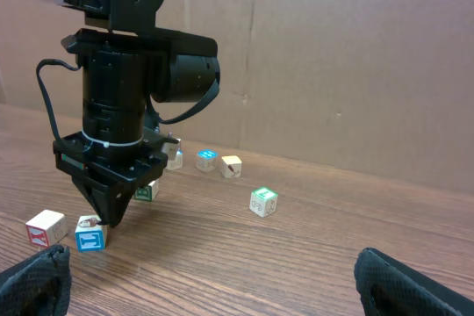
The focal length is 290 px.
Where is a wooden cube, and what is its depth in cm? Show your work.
Location: (90, 232)
Edge pixels: (90, 215), (90, 250)
Apparent span = 250 - 215 = 35 px
Real span ≈ 4.2 cm
Depth = focal length * real span / apparent span = 290 * 4.2 / 35 = 34.8 cm
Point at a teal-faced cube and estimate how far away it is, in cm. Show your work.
Location: (207, 156)
Edge pixels: (205, 171), (207, 149)
Apparent span = sqrt((207 - 205)^2 + (171 - 149)^2) = 22 px
Real span ≈ 4.2 cm
Depth = focal length * real span / apparent span = 290 * 4.2 / 22 = 55.4 cm
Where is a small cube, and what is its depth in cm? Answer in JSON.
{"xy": [47, 227], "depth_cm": 33.1}
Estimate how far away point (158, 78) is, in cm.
25.9
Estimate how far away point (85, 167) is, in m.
0.274
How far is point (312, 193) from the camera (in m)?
0.499
